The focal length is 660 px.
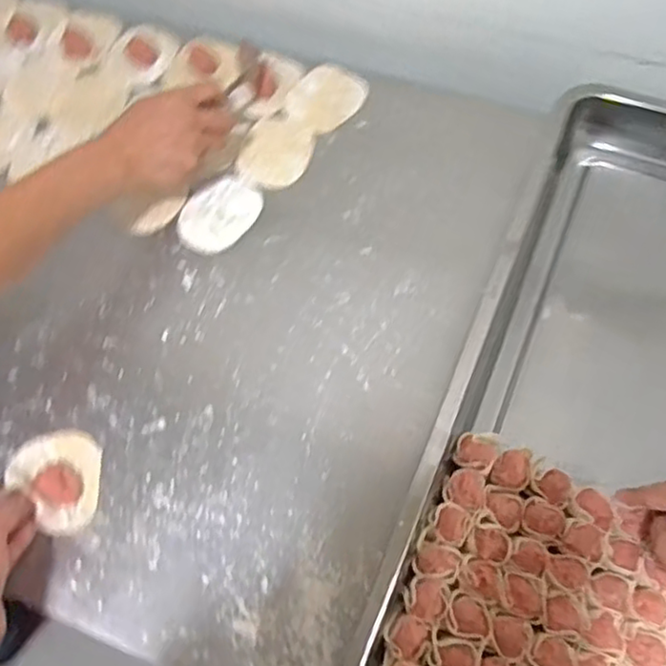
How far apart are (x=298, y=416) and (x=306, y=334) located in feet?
0.248

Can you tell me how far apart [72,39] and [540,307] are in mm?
589

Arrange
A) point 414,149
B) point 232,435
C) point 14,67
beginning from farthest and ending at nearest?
point 14,67, point 414,149, point 232,435

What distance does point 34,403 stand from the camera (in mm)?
589

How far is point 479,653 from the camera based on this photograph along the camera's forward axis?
17.72 inches

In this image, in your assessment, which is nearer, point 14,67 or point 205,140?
point 205,140

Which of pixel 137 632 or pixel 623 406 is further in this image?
pixel 623 406

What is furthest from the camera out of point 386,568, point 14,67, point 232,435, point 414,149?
point 14,67

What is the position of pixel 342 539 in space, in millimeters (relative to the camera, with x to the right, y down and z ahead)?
(7, 162, 519)

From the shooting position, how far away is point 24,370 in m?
0.598

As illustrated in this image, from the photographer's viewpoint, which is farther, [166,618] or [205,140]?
[205,140]

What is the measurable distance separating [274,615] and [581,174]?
488 mm

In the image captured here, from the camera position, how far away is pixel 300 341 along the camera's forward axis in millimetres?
588

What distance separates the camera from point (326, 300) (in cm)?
60.2

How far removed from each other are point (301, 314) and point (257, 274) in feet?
0.205

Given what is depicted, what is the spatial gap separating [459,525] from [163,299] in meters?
0.332

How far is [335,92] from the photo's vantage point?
705 mm

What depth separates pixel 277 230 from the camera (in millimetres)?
642

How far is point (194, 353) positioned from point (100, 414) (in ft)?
0.312

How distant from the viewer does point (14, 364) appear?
0.601 meters

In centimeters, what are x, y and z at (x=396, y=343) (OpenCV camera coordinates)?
(5.6, 0.9, 58.5)

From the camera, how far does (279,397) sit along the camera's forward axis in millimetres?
569

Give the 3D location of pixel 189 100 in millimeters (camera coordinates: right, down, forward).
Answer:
(-127, -205, 585)
